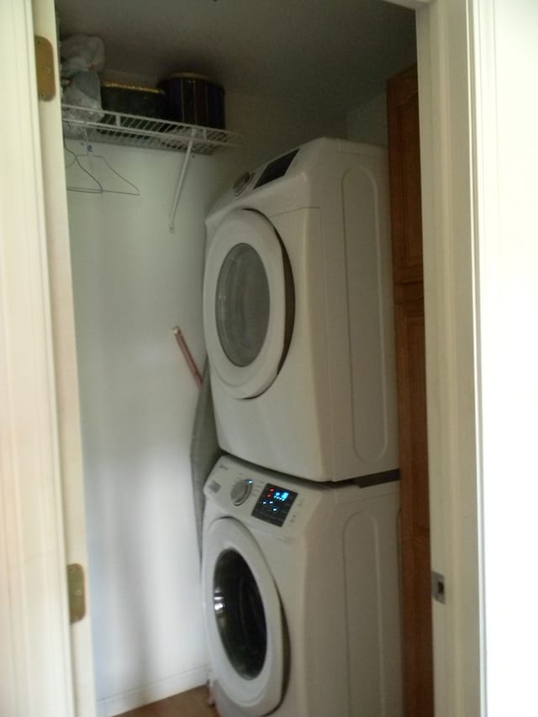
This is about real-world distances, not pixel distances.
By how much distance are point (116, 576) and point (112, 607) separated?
0.38 ft

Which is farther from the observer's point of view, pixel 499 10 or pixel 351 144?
pixel 351 144

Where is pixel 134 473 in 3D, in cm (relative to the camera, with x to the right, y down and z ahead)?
(-51, 44, 214)

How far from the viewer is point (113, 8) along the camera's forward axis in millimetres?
1645

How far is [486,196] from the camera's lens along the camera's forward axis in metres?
1.00

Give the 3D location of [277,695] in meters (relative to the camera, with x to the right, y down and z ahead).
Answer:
(0.03, 1.00, 1.66)

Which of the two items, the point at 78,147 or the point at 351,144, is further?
the point at 78,147

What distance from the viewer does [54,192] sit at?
783mm

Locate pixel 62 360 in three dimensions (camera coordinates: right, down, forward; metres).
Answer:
(-0.29, 0.00, 0.79)

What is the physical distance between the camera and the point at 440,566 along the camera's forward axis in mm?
1092

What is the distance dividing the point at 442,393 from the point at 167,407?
1.34m

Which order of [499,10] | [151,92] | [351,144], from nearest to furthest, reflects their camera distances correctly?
[499,10] → [351,144] → [151,92]

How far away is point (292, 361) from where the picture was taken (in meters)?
1.61

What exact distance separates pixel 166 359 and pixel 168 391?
0.13m

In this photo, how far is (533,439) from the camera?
1.11 metres

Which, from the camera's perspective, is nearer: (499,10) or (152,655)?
(499,10)

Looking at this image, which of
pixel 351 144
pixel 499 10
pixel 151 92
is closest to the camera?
pixel 499 10

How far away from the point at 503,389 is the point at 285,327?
0.70 metres

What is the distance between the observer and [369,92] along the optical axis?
226 centimetres

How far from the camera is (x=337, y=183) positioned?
5.18ft

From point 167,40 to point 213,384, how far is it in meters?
1.16

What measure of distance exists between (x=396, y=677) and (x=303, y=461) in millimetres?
747

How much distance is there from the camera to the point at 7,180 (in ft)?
2.38
